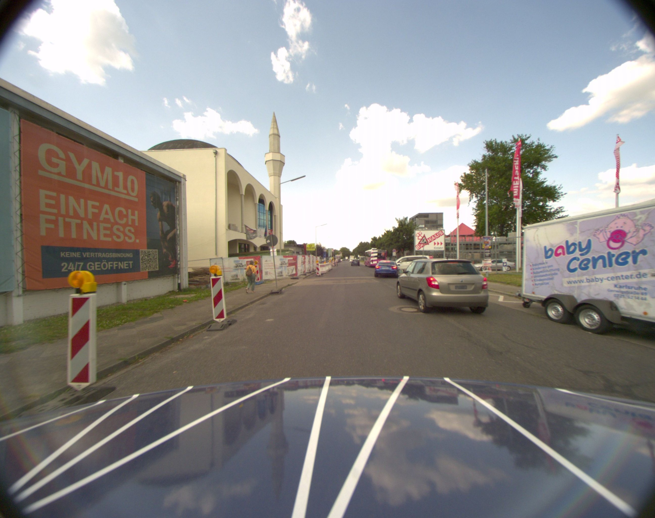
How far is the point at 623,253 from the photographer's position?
4388 mm

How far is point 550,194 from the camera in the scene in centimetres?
3543

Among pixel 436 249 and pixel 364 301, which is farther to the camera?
pixel 436 249

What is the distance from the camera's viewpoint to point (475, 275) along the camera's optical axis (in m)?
5.08

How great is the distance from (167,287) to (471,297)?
16555mm

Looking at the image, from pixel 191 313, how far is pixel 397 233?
4373cm

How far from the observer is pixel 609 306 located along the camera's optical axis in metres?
4.61

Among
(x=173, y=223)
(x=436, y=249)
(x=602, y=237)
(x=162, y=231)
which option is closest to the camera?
(x=602, y=237)

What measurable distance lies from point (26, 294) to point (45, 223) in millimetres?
2579

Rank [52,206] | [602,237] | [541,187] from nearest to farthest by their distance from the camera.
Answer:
[602,237], [52,206], [541,187]

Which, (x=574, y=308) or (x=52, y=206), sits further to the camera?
(x=52, y=206)

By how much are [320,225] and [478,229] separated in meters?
30.7

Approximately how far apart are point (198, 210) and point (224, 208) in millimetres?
2418

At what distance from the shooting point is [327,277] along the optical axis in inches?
842

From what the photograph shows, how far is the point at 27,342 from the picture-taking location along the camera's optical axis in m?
4.55

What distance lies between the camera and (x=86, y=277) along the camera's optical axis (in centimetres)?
986

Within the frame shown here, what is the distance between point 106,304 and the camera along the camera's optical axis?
10914 millimetres

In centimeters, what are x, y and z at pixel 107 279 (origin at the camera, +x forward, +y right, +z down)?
(1071, -1032, 85)

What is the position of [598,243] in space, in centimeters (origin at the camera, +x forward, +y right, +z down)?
(485, 568, -38)

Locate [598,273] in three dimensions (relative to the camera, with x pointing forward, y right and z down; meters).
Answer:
(4.81, 5.64, 0.25)

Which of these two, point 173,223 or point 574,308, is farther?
point 173,223

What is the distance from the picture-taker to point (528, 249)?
6630 mm

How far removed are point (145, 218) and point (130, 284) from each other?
3.62m
